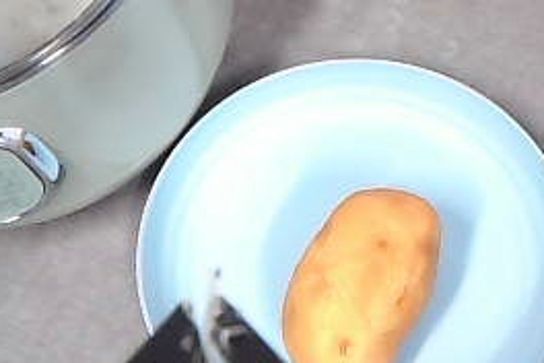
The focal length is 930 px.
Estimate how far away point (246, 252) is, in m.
0.462
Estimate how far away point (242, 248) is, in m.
0.464
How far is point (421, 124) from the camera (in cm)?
46.9
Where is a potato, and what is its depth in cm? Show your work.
Location: (361, 287)
Edges: (306, 254), (418, 319)
Apparent span = √((418 - 306)² + (319 - 254)²) = 129 px
Physical span ≈ 5.4 cm
Depth = focal length · physical span / apparent span = 930 · 5.4 / 129 = 38.9 cm
